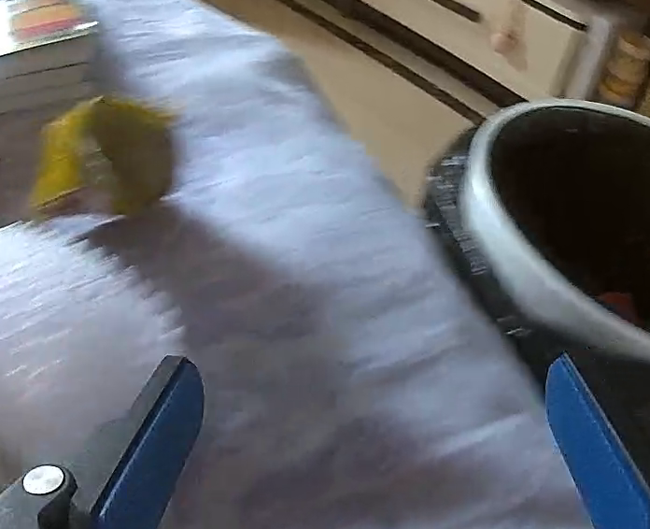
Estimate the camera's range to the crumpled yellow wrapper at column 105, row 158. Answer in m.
0.204 m
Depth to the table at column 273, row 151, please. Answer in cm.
27.5 cm
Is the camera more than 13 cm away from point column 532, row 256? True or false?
true
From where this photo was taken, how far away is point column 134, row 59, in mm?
326 mm
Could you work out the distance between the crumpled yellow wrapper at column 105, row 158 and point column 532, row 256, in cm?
16.7 cm
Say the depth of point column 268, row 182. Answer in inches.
10.2 in
